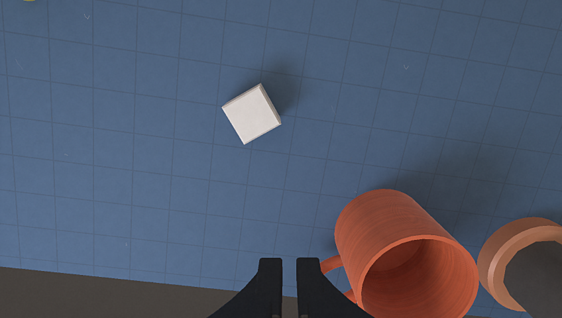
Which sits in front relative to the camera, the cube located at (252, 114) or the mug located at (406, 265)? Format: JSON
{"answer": "cube"}
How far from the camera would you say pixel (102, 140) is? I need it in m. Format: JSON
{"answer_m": 0.276}
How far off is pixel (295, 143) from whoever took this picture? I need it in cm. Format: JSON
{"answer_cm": 28.3}
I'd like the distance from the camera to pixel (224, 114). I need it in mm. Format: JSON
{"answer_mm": 274}
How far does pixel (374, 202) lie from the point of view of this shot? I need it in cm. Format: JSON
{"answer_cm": 27.5}
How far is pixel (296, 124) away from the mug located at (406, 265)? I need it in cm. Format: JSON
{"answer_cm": 16.6}
